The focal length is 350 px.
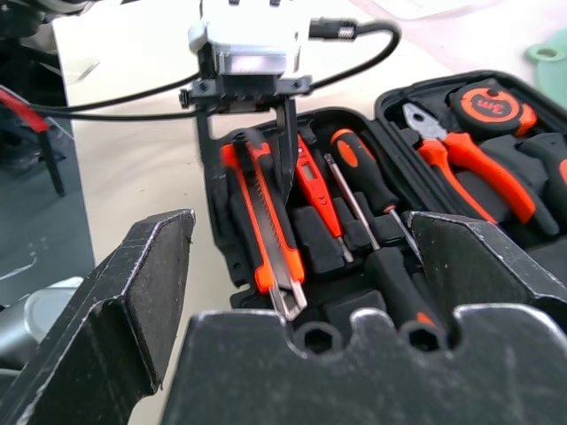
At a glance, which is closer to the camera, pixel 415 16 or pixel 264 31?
pixel 264 31

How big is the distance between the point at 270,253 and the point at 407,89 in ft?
0.661

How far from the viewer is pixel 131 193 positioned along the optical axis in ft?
0.984

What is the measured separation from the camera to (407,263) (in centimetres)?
21.8

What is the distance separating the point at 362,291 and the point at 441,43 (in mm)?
348

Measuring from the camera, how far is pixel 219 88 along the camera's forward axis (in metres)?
0.200

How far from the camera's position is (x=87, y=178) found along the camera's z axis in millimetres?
315

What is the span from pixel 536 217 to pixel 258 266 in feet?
0.596

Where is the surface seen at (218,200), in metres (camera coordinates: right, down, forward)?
(-0.043, -0.006, 0.245)

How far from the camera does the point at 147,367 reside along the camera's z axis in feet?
0.216

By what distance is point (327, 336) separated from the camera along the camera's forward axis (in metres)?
0.055

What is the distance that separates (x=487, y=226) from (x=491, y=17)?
0.501 metres

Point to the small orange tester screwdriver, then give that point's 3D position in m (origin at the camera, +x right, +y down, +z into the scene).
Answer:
(312,177), at (0.023, -0.024, 0.263)

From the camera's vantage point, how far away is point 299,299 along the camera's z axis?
199 millimetres

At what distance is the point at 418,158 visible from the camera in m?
0.259

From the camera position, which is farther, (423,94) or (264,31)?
(423,94)

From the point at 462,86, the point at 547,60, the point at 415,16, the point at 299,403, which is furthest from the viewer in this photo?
the point at 415,16

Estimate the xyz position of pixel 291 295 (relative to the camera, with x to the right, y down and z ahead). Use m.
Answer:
(0.006, 0.049, 0.203)

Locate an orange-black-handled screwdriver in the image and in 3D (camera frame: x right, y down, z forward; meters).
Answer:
[363, 181], at (0.060, -0.020, 0.256)
